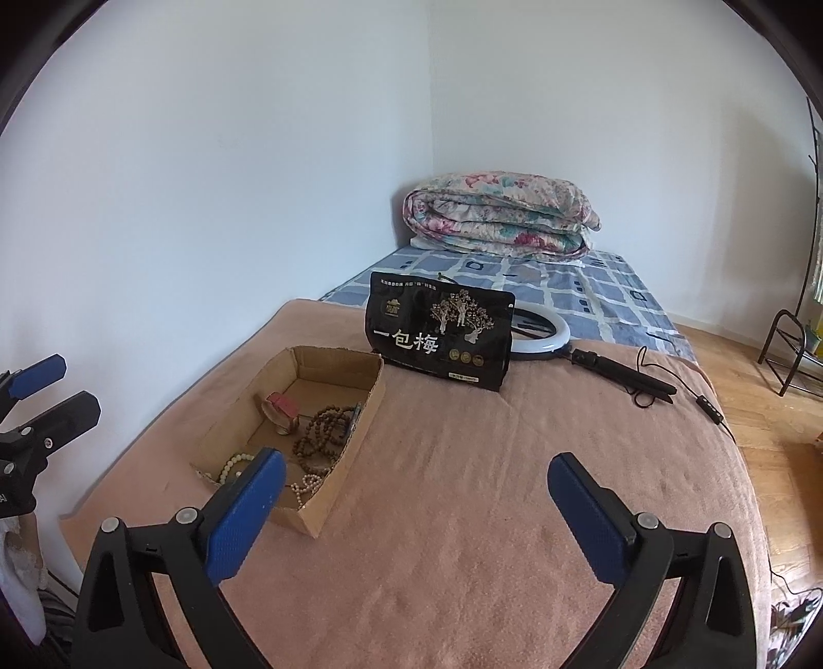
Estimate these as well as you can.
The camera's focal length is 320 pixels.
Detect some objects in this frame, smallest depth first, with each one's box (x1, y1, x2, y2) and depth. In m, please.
brown bead necklace: [293, 406, 355, 477], 0.393 m
black tripod handle: [571, 349, 677, 403], 0.477 m
black snack bag: [365, 272, 515, 391], 0.478 m
cardboard box: [191, 346, 384, 538], 0.494 m
white ring light: [511, 301, 570, 356], 0.527 m
folded floral quilt: [404, 171, 600, 262], 1.040 m

